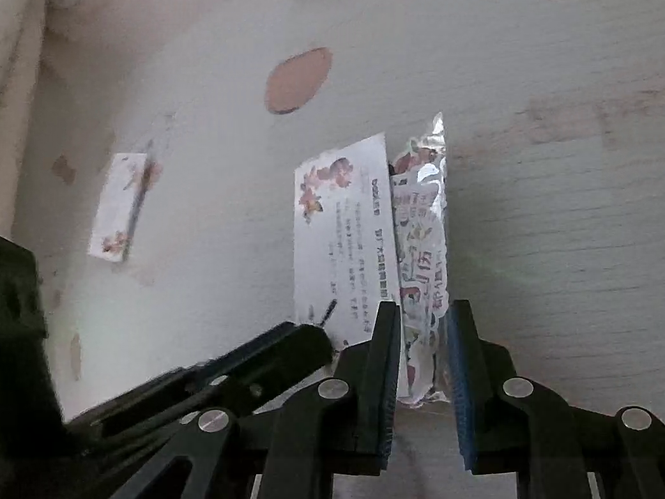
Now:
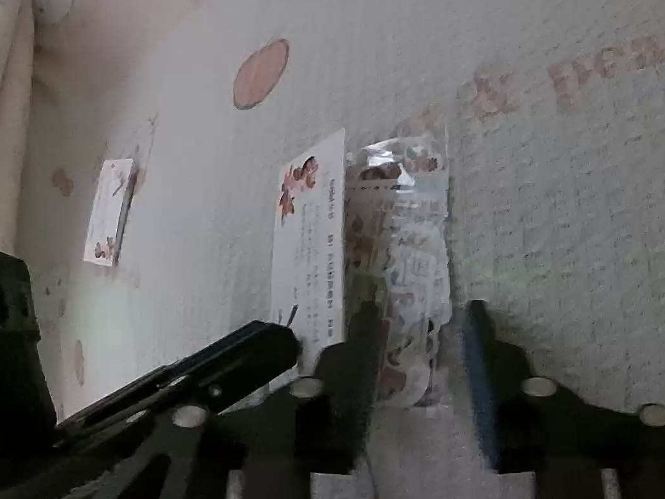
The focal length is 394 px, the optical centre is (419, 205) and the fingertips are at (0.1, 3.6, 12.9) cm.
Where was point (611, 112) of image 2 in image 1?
[646, 149]
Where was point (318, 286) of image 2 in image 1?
[366, 280]
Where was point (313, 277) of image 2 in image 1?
[358, 271]
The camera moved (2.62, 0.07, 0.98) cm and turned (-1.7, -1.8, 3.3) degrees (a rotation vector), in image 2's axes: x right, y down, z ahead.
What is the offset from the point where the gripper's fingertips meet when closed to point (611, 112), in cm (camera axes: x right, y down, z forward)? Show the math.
In image 1: (646, 149)
Lens distortion: too large to triangulate
Depth: about 12.3 cm
Right of the camera: about 6.7 cm
Down from the camera: about -3.3 cm
Offset = (right, down, depth) - fingertips = (6.7, -3.3, 12.3) - (0.1, 3.6, 12.9) = (6.6, -6.9, -0.6) cm
Would closing now pinch that exact spot? no
